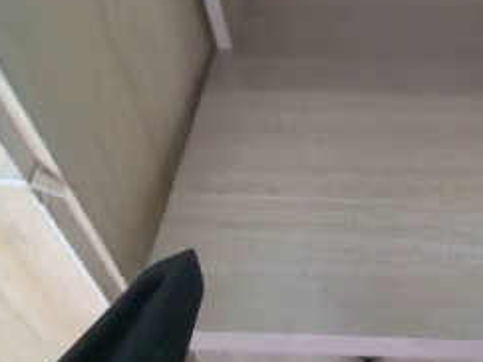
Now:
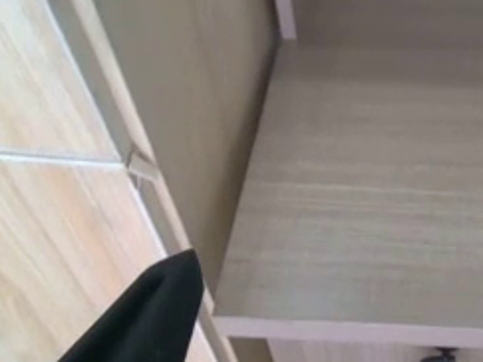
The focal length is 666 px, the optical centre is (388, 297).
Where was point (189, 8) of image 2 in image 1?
[99, 22]
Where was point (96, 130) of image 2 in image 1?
out of view
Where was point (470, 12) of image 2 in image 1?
[408, 19]
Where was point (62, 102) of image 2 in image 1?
out of view
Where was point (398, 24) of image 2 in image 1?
[335, 32]
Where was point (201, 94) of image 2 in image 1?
[119, 107]
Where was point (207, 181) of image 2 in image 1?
[131, 194]
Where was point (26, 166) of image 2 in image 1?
out of view
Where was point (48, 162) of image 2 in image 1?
out of view
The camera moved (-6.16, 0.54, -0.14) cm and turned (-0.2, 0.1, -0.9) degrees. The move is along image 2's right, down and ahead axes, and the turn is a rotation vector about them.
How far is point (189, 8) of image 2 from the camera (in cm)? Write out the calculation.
Match in image 1: (99, 22)
Lens distortion: small
Without the rotation = (99, 22) rotated by (0.2, -0.1, 0.9) degrees = (102, 15)
Parallax in x = 102 − 189 = -87 px
Pixels from centre = 102 − 388 = -286 px
Depth = (focal length × move right − pixels from centre × move ahead) / parallax = (666 × (-6.16) − (-286) × (-0.14)) / (-87) = (-4102.56 − 40.04) / (-87) = -4142.6 / (-87) = 47.6 cm
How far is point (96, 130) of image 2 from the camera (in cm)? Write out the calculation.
Match in image 1: out of view, so can't triangulate
Depth ≈ 40.0 cm
